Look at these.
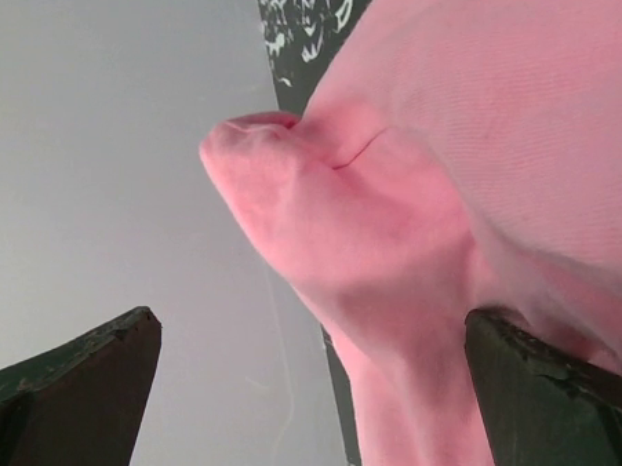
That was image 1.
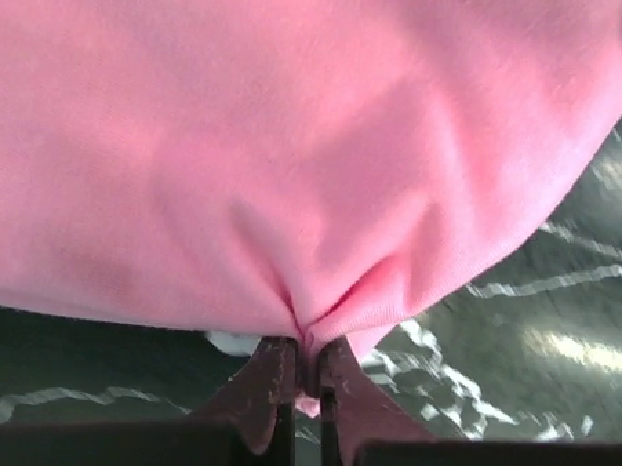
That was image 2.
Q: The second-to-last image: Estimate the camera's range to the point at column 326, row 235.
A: 0.142 m
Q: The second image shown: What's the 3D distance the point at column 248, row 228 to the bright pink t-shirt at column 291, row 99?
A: 0.031 m
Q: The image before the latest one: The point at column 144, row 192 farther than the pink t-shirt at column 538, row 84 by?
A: 0.224 m
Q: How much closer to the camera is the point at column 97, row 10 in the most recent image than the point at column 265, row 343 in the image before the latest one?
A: 0.220 m
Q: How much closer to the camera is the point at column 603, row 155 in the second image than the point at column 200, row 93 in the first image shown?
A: 0.185 m
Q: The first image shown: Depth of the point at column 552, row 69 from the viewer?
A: 0.098 m
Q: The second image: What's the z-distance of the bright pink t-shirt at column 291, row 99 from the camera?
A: 0.122 m
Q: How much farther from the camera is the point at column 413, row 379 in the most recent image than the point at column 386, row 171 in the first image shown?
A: 0.028 m
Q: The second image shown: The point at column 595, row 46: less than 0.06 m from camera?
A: No
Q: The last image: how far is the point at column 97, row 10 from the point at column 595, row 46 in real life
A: 0.110 m
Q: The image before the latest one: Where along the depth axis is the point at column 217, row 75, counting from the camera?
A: 0.342 m
